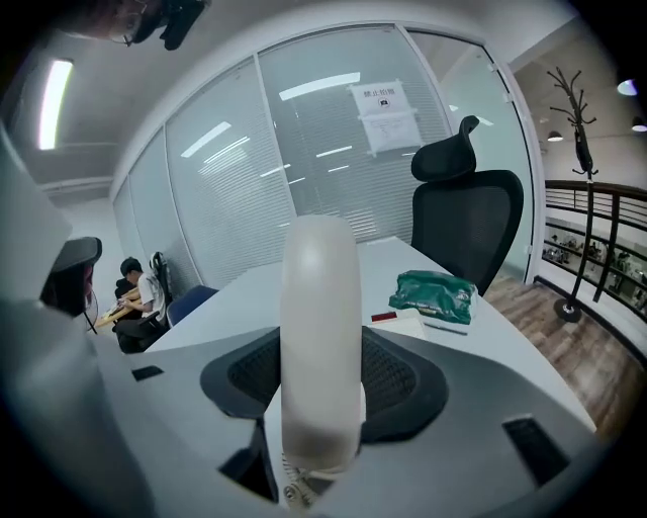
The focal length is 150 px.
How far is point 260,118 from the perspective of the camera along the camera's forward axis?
0.727 m

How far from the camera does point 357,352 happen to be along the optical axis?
76mm

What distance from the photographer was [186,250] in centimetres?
112.6

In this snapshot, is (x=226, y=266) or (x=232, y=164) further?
(x=226, y=266)

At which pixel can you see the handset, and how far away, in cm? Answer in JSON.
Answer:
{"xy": [320, 335], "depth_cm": 7.2}

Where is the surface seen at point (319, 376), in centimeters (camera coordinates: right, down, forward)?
(-0.2, 6.3, 6.8)

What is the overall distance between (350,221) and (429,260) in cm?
50.6

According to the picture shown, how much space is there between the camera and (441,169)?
1.241 feet

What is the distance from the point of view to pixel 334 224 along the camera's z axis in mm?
97

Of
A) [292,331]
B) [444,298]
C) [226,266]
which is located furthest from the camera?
[226,266]

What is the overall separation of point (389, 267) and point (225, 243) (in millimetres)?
1111

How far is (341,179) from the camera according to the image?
2.632 feet

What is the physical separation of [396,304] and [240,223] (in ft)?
3.453

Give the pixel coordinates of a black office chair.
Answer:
(470,217)

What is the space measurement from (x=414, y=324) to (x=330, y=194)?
798 mm

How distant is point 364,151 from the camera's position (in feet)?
2.397

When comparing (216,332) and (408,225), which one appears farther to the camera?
(408,225)

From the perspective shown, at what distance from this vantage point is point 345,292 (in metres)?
0.082

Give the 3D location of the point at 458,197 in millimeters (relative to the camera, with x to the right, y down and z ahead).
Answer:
(406, -176, 360)
